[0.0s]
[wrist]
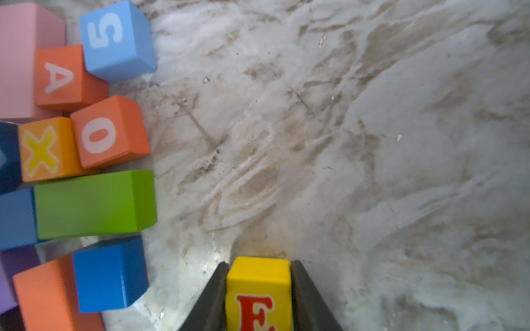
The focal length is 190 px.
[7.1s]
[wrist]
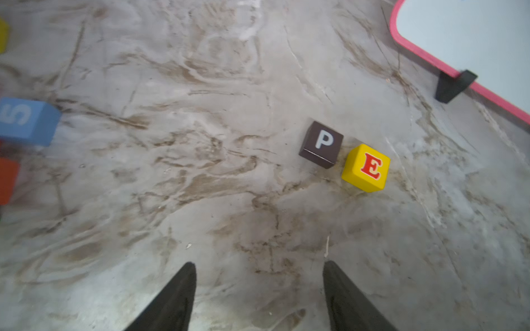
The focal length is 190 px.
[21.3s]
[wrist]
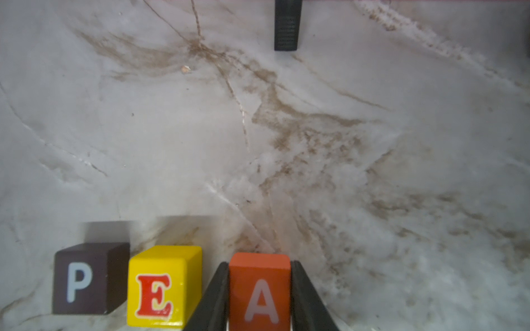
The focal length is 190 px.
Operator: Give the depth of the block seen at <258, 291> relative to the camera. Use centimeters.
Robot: 8.4 centimetres
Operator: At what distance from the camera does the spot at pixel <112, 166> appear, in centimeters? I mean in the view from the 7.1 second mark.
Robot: 14.8 centimetres
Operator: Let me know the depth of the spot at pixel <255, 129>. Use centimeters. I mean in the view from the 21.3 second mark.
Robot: 10.9 centimetres
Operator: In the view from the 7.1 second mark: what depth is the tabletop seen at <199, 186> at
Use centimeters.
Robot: 15.5 centimetres
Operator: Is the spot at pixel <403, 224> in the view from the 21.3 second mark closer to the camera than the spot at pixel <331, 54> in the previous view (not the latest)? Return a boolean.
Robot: true
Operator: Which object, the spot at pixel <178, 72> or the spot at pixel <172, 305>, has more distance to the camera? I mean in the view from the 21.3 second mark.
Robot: the spot at pixel <178, 72>
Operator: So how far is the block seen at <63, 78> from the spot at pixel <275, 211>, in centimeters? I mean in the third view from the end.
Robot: 13.0 centimetres
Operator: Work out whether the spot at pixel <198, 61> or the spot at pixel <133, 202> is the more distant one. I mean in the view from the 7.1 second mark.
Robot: the spot at pixel <198, 61>
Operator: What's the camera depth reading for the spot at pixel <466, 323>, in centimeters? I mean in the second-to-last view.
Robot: 16.0 centimetres
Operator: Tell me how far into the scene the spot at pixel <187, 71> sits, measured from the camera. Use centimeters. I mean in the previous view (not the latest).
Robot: 18.0 centimetres
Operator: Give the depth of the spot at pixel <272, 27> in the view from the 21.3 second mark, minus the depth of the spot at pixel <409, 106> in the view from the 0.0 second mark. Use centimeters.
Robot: 2.1 centimetres
